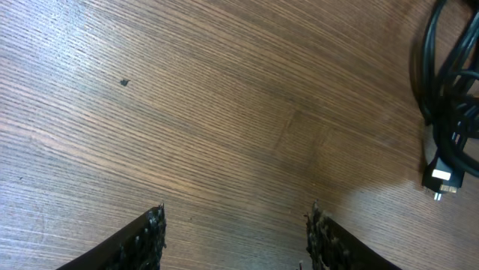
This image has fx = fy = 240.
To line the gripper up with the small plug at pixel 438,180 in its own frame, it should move 20.0 cm to the right and 7.4 cm down.
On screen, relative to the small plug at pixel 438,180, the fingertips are lower.
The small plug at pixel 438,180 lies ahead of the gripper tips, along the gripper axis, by 12.7 cm.
